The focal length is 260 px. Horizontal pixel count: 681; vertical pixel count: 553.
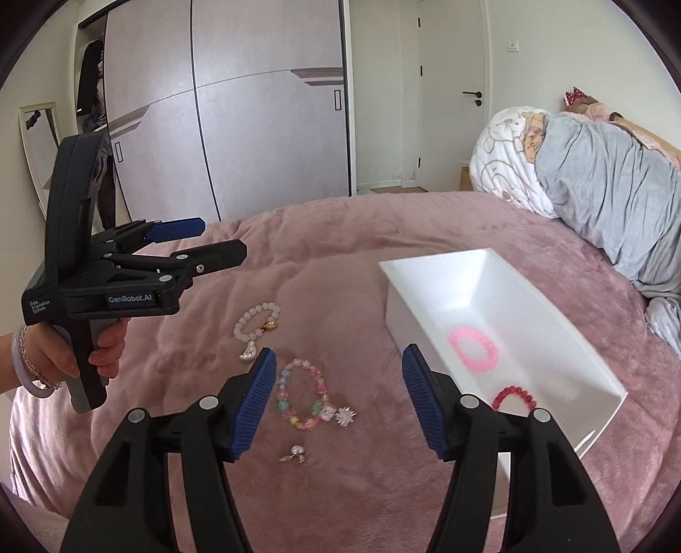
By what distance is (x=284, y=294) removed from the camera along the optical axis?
1.276 ft

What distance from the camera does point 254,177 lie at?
1487 mm

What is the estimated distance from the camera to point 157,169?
48.55 inches

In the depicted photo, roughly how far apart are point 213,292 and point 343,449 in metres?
0.31

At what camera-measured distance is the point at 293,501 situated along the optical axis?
0.17m

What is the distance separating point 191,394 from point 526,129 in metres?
1.06

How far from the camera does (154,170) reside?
1224 mm

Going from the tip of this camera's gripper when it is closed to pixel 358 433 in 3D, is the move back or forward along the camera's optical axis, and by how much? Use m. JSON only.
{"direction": "forward", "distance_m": 0.103}

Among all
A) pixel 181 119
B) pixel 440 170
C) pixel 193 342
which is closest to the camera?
pixel 193 342

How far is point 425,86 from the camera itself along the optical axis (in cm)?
176.3

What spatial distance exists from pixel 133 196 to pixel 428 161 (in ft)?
8.01

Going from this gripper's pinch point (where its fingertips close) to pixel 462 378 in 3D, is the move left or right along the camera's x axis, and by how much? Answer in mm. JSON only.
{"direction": "right", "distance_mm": 92}

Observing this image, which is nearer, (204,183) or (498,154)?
(498,154)

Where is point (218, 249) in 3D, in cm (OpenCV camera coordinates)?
(-7.9, -2.2, 15.5)

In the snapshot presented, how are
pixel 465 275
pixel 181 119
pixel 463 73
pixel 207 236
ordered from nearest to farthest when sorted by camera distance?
pixel 465 275
pixel 207 236
pixel 181 119
pixel 463 73

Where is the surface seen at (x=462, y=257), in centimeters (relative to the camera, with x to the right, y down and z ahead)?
(16.6, -3.5, 32.9)

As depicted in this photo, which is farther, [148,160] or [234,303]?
[148,160]

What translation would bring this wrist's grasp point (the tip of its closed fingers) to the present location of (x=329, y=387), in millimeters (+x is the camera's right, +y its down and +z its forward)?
(-13, 80, 147)

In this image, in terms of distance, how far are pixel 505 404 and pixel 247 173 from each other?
1.66 meters

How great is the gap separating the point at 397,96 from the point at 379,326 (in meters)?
2.39

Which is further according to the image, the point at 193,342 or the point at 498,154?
the point at 498,154

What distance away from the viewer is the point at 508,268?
0.981 ft

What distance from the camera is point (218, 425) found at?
0.215 ft

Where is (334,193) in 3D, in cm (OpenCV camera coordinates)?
(-4.2, -61.5, 172.5)

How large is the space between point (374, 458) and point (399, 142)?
2550 mm

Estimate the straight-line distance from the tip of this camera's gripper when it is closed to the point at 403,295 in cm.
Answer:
14.4

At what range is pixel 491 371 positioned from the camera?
0.28m
